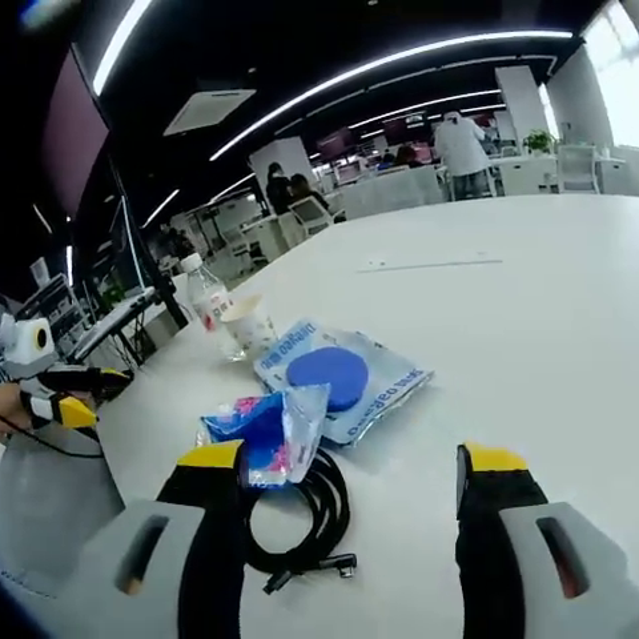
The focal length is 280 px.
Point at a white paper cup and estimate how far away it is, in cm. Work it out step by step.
Location: (246, 320)
Opposite edges: (234, 338), (266, 313)
Size in the image = sqrt((266 - 234)**2 + (338 - 313)**2) = 41 px
Physical size ~ 5.5 cm
Distance = focal length * physical size / size in the image = 280 * 5.5 / 41 = 37.6 cm
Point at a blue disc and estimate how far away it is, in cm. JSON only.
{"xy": [332, 365], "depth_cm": 30.6}
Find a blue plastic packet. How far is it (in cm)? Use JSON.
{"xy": [278, 425], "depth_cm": 20.9}
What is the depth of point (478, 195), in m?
2.337
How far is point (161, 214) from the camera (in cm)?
425.9
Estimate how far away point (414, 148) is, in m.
2.771
